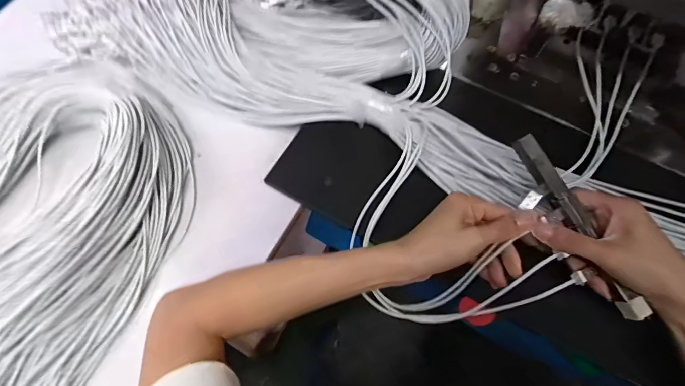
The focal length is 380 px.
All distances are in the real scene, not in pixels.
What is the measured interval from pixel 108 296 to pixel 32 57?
0.39 meters

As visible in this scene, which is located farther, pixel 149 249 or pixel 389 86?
pixel 389 86

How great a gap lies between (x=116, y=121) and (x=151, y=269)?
17.9 centimetres

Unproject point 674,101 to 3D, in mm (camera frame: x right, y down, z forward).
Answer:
(456, -125, 519)

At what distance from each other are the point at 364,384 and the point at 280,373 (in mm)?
722

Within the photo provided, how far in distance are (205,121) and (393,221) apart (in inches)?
11.55

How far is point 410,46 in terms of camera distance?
462 mm

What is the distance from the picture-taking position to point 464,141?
42.9 centimetres

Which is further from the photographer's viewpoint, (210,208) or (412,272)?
(210,208)

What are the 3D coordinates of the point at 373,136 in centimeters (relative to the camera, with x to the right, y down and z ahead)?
(3.9, -7.0, 46.8)

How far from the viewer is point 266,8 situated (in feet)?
1.93

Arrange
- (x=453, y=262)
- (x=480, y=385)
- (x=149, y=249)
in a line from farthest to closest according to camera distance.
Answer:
(x=480, y=385) > (x=149, y=249) > (x=453, y=262)

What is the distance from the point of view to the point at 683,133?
1.592ft

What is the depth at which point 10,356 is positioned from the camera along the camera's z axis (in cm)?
39.2

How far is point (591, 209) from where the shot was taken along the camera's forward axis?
1.204 ft

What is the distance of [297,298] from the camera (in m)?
0.37

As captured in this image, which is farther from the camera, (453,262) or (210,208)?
(210,208)

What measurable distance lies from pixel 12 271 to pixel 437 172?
0.47 meters

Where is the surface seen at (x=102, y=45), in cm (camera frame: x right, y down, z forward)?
(-35.2, -21.6, 55.5)

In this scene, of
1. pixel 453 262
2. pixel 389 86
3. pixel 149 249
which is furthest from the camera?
pixel 389 86

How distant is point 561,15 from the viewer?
14.30 inches

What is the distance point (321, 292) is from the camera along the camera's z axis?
0.37 m

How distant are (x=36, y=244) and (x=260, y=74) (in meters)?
0.32
